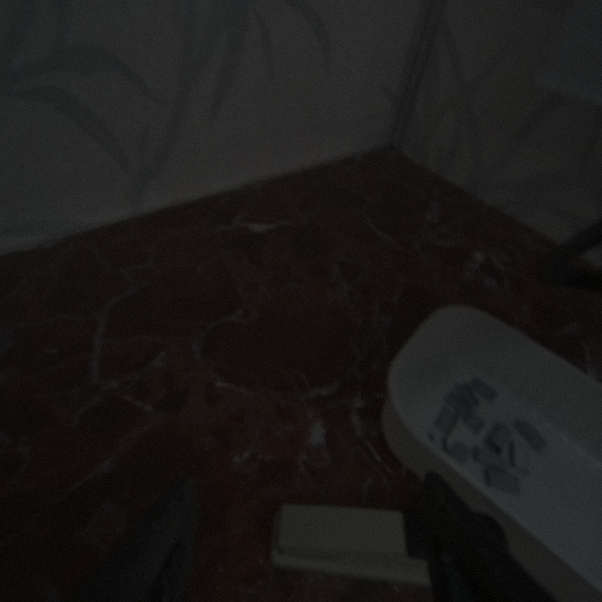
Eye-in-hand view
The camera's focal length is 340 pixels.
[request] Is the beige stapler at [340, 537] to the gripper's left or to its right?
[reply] right
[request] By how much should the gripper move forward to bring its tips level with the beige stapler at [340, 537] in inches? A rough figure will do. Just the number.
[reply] 3
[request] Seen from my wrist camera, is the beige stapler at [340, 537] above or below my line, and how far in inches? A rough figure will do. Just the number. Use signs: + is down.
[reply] 5
